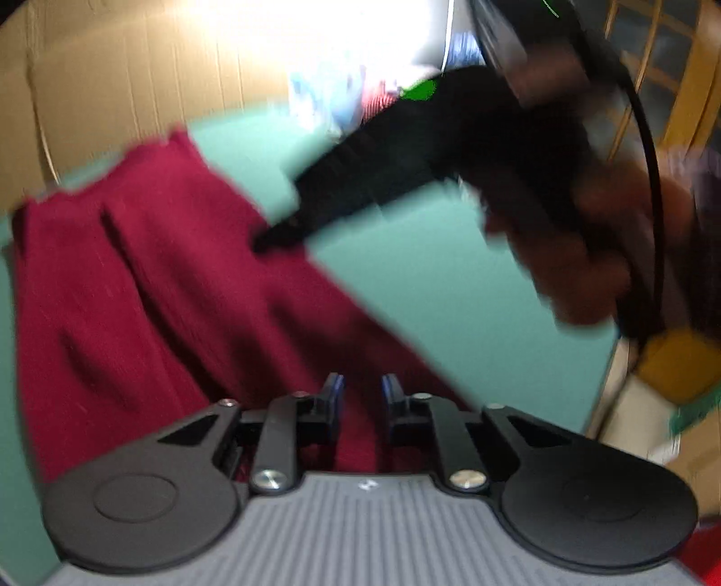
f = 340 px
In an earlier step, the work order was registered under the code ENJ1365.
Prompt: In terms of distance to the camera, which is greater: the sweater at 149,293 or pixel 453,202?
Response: pixel 453,202

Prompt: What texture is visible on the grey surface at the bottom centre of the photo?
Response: The grey surface is covered with parallel raised ridges.

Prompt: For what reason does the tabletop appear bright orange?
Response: The tabletop is green, not orange.

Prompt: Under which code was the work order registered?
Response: ENJ1365

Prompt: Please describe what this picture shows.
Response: A dark red garment lies on a green tabletop, with a hand holding a black device above it and a gripper's black and grey parts in the foreground.

